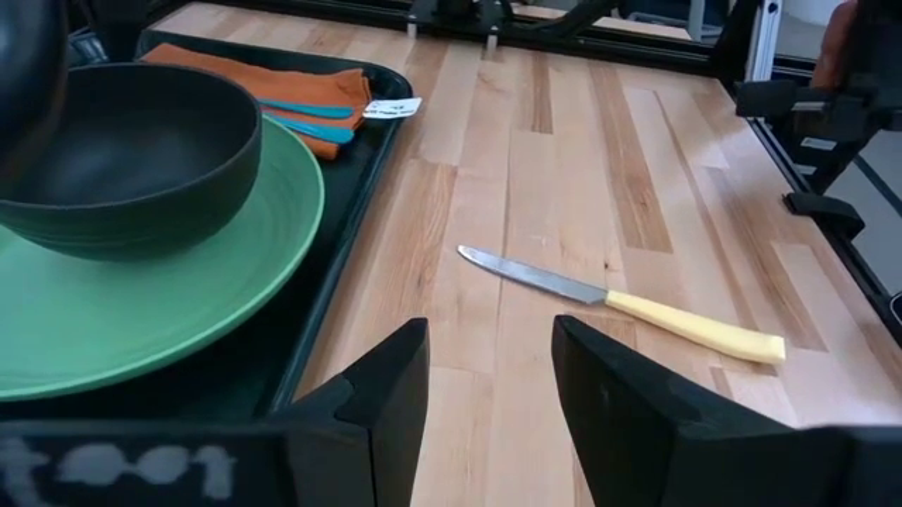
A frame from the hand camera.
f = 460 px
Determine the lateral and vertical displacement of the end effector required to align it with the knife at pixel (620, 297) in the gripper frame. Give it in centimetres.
The gripper should go 10.1 cm to the right and 7.4 cm down.
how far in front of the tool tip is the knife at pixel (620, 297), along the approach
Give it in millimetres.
182 mm along the approach axis.
